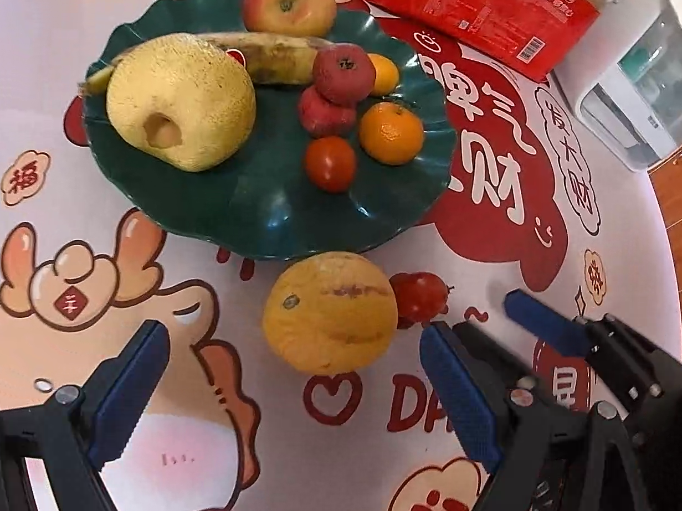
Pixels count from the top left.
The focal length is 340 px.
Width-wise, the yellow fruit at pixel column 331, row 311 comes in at 0.053 meters.
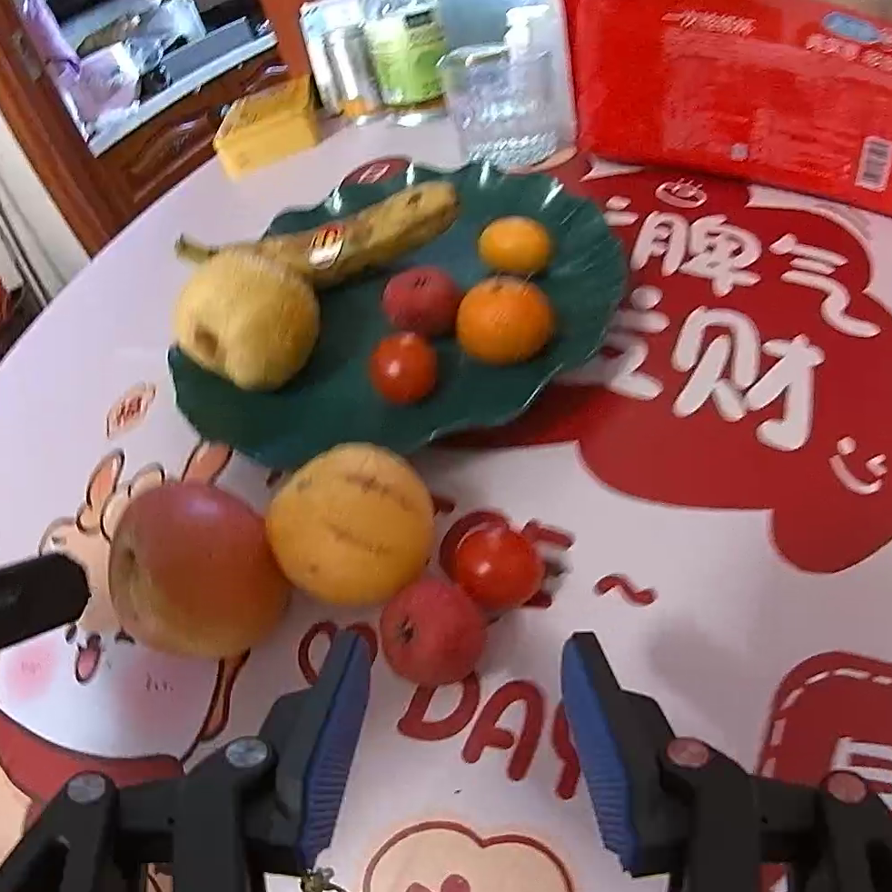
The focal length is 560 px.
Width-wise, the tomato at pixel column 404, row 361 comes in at 0.029 meters.
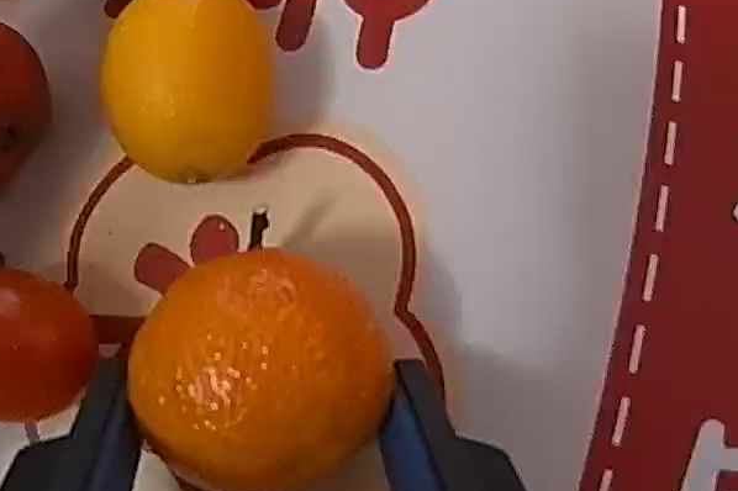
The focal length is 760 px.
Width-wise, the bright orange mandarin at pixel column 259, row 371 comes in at 0.036 meters.
